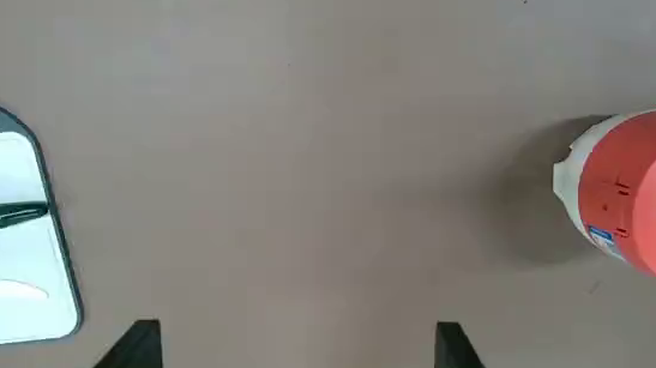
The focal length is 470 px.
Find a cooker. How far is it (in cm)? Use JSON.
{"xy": [647, 198], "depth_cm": 43.0}
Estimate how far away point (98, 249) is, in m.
0.649
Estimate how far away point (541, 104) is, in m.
0.589
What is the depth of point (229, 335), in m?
0.669
